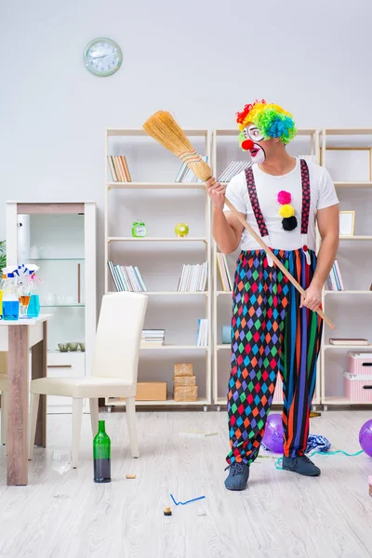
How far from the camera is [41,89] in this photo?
493cm

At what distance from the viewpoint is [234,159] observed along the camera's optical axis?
4938mm

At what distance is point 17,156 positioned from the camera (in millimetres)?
4910

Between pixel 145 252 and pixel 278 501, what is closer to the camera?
pixel 278 501

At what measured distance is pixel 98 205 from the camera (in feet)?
16.1

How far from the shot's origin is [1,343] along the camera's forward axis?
277cm

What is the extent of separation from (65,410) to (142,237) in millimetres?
1266

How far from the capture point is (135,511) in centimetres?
240

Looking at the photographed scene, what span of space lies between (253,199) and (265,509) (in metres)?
1.19

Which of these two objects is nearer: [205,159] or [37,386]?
[37,386]

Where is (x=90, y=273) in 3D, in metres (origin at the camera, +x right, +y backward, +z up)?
(-0.64, -4.60, 0.03)

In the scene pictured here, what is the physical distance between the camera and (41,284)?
15.4 feet

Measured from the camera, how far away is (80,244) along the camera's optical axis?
4625mm

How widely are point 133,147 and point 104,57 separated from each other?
2.20 feet

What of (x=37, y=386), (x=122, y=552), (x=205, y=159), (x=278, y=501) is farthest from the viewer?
(x=205, y=159)

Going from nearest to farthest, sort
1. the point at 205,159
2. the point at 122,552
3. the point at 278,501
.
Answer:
the point at 122,552 < the point at 278,501 < the point at 205,159

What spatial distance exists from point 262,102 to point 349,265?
238 centimetres

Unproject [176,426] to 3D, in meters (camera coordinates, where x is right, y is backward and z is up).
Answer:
(-0.06, -4.10, -0.88)

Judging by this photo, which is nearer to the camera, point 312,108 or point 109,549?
point 109,549

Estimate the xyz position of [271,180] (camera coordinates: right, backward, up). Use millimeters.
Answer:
(345, -2791, 397)

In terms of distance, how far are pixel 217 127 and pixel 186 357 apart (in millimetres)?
1658

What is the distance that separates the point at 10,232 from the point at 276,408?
7.10 feet

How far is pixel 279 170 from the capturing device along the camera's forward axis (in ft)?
9.20
